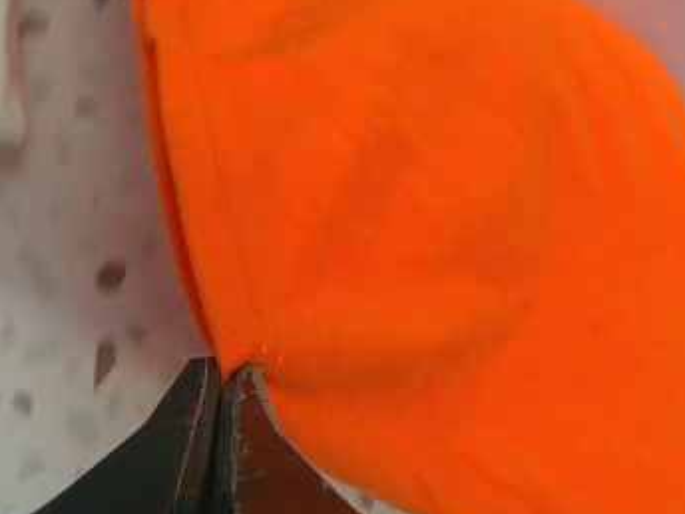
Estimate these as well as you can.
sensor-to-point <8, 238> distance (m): 0.373
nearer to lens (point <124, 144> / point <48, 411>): point <48, 411>
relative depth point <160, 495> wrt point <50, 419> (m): -0.280
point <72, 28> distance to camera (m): 0.423
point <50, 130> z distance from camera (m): 0.400
